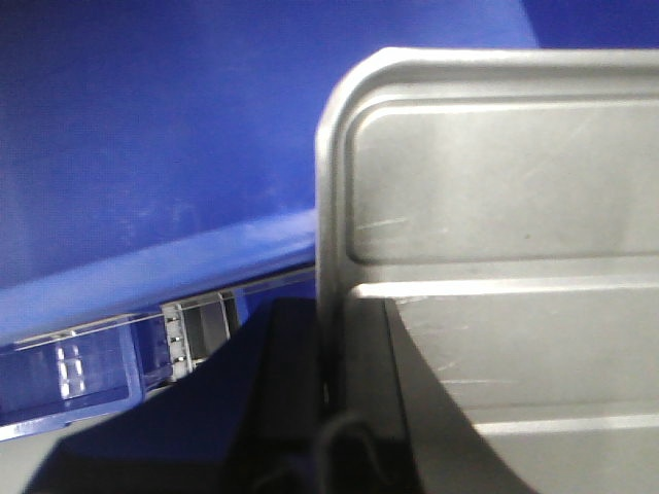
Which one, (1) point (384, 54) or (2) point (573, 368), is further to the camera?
(2) point (573, 368)

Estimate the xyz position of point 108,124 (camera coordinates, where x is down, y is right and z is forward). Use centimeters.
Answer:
(-6.8, -14.1, 34.7)

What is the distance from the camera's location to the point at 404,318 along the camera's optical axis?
0.131 metres

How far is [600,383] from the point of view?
0.448 feet

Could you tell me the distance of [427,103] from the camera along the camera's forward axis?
120 millimetres

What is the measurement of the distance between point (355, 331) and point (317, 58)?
0.883ft

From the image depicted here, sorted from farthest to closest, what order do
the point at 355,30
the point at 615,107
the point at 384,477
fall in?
the point at 355,30 → the point at 615,107 → the point at 384,477

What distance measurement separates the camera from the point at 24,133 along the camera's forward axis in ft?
1.168

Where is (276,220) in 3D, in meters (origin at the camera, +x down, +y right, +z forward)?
(-0.001, -0.011, 0.134)

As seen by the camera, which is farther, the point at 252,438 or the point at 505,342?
the point at 505,342

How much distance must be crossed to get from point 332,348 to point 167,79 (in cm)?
29.3

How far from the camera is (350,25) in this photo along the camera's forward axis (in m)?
0.341

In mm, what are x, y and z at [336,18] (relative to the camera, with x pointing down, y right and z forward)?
(-139, 13, 343)

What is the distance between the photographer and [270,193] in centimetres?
32.0

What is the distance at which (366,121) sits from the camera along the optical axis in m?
0.120

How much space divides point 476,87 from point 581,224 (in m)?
0.045

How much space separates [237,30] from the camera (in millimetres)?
353

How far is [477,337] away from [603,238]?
4.1 centimetres

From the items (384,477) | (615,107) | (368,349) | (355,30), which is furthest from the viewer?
(355,30)

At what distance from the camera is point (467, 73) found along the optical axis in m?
0.114

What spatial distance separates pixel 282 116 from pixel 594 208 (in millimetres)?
233

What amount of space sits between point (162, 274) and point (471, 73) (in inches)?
3.71

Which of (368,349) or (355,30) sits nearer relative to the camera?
(368,349)
